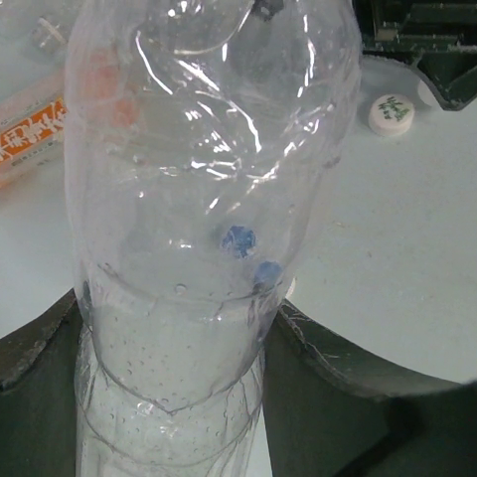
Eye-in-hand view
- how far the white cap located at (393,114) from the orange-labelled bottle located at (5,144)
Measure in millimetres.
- Roughly 309 millimetres.
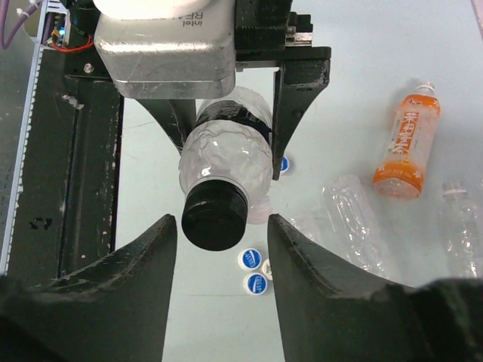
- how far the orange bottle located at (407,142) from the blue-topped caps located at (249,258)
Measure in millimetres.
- Roughly 297 millimetres.
